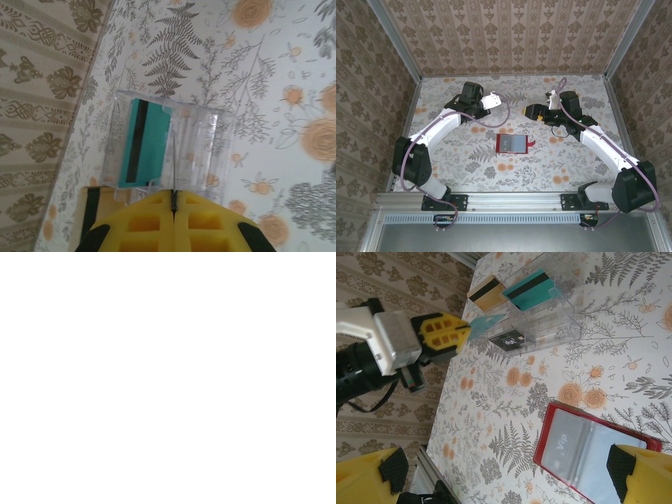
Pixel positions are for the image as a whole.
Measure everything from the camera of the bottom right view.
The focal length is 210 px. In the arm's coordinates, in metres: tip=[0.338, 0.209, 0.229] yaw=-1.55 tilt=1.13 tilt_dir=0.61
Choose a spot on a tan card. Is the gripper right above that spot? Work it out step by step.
Tan card: pixel (484, 293)
Where the gripper would land: (656, 459)
Error right in the image ≈ -0.171 m
Error up in the image ≈ 0.302 m
Image right, in the arm's axes = (cos(yaw), sin(yaw)) = (cos(-1.55), sin(-1.55)) = (0.021, -1.000)
Image up, in the arm's axes = (-sin(yaw), cos(yaw)) = (1.000, 0.021)
Move = error right × image right + error up × image up = -0.171 × (0.021, -1.000) + 0.302 × (1.000, 0.021) = (0.298, 0.177) m
Target = tip + move = (0.338, 0.209) + (0.298, 0.177) = (0.636, 0.386) m
Distance to move = √(0.298² + 0.177²) = 0.347 m
Lined up (within 0.02 m)? 0.347 ≥ 0.02, so no
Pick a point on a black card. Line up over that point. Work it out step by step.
Black card: pixel (506, 339)
Where the gripper would land: (656, 459)
Error right in the image ≈ -0.188 m
Error up in the image ≈ 0.235 m
Image right, in the arm's axes = (cos(yaw), sin(yaw)) = (cos(-1.55), sin(-1.55)) = (0.021, -1.000)
Image up, in the arm's axes = (-sin(yaw), cos(yaw)) = (1.000, 0.021)
Move = error right × image right + error up × image up = -0.188 × (0.021, -1.000) + 0.235 × (1.000, 0.021) = (0.231, 0.193) m
Target = tip + move = (0.338, 0.209) + (0.231, 0.193) = (0.569, 0.402) m
Distance to move = √(0.231² + 0.193²) = 0.301 m
Lined up before the move (within 0.02 m)? 0.301 ≥ 0.02, so no
